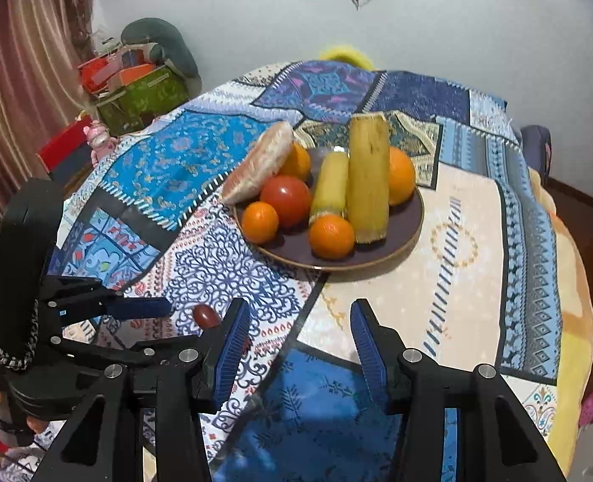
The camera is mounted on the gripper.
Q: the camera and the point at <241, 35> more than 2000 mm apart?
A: No
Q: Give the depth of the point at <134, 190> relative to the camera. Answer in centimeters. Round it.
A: Around 33 cm
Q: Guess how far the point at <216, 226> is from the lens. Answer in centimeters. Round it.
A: Around 27 cm
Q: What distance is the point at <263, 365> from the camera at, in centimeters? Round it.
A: Around 18 cm
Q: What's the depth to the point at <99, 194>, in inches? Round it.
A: Around 13 in
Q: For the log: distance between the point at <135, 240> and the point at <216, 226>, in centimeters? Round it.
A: Around 11 cm
